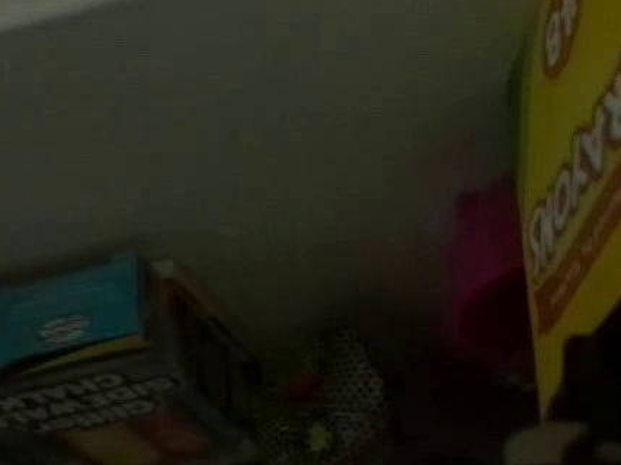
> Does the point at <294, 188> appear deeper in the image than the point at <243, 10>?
Yes
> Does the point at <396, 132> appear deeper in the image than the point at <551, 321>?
Yes
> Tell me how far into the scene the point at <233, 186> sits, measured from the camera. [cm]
The point at <233, 186> has a depth from the camera of 25.7 cm.
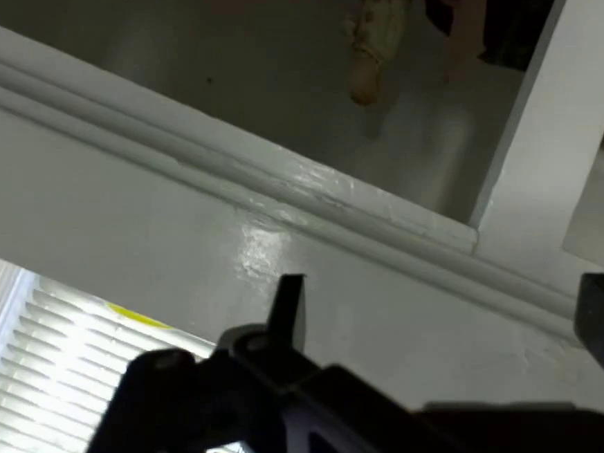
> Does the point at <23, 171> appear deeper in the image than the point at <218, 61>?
No
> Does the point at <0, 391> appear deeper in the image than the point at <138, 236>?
Yes
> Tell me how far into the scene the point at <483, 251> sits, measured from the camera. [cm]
The point at <483, 251> has a depth from the camera of 25.8 cm.
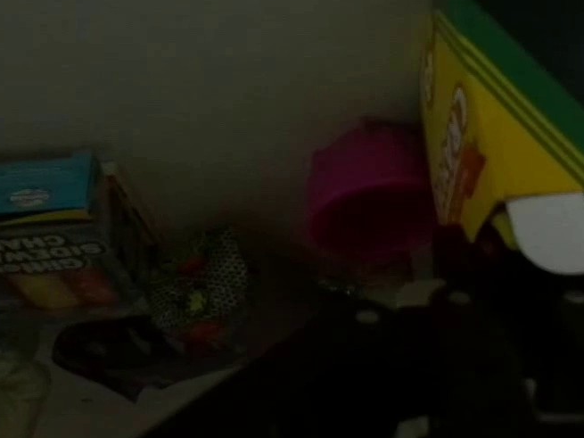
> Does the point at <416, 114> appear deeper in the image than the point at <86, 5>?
Yes
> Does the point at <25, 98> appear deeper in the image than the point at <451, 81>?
Yes
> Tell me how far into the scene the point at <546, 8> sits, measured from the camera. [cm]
The point at <546, 8> has a depth from the camera of 16.3 cm.
